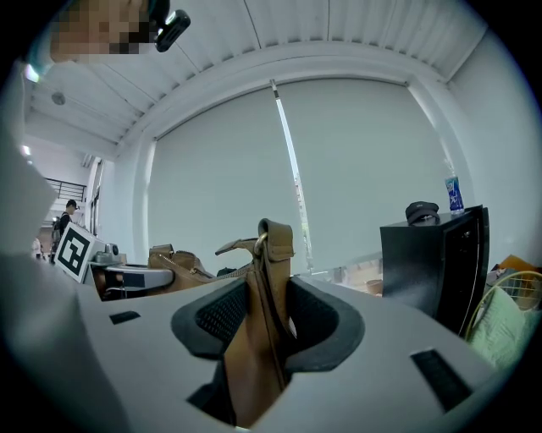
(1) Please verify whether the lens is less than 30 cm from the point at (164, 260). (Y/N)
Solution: Y
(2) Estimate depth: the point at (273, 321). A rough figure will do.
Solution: Roughly 9 cm.
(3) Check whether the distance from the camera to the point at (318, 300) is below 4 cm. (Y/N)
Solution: N
